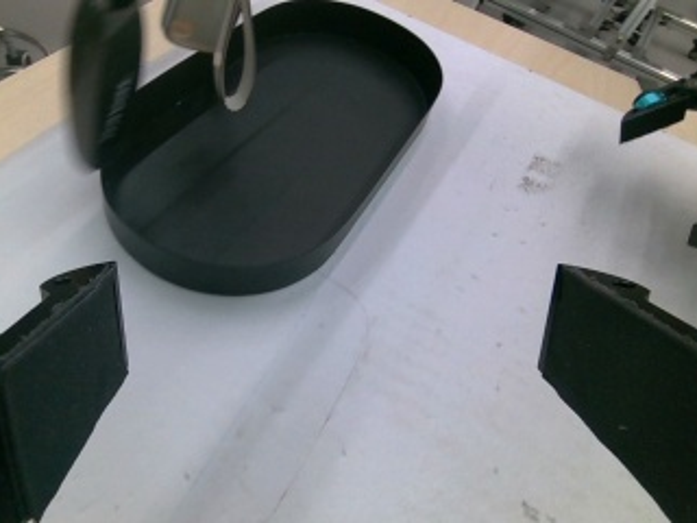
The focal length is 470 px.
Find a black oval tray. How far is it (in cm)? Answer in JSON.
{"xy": [238, 190], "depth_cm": 29.7}
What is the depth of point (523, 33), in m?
0.525
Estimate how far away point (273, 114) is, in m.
0.345
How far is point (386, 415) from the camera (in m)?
0.231
